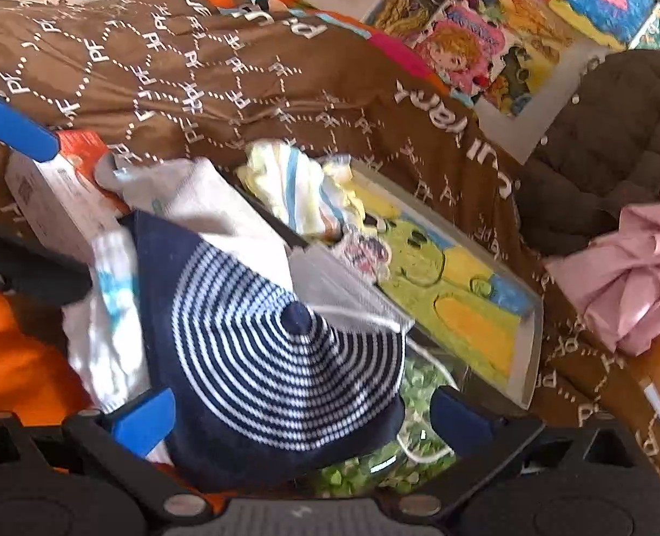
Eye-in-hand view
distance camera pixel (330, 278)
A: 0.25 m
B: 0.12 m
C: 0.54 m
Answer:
A
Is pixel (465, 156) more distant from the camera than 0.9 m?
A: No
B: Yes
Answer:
A
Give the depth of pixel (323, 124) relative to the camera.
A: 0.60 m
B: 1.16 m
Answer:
A
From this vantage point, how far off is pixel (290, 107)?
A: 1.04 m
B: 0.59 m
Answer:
B
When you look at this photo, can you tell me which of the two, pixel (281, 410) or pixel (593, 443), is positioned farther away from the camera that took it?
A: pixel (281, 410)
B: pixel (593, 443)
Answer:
A
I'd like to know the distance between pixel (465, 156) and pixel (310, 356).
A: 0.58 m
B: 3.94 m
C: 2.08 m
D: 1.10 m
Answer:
A
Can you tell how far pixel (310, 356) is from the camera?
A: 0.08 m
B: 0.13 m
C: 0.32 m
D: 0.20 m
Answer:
D
